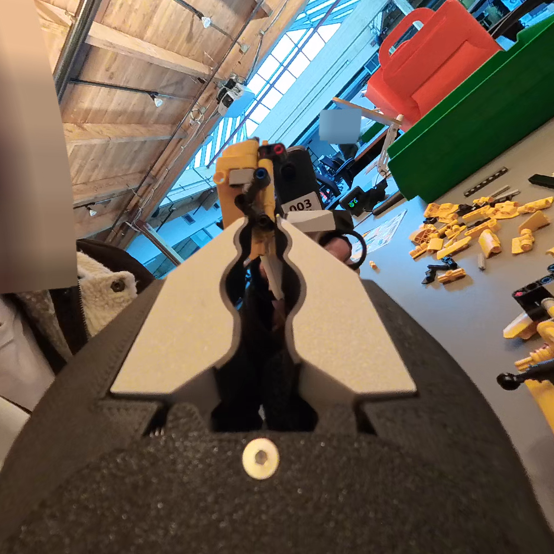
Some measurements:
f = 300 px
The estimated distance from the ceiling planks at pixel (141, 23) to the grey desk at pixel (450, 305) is 429 cm.
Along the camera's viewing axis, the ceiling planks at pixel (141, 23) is 303 cm out.
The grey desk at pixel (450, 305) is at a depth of 28 cm.
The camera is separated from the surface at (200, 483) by 5 cm.
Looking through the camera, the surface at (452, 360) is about 7 cm away.
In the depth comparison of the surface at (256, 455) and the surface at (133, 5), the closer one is the surface at (256, 455).
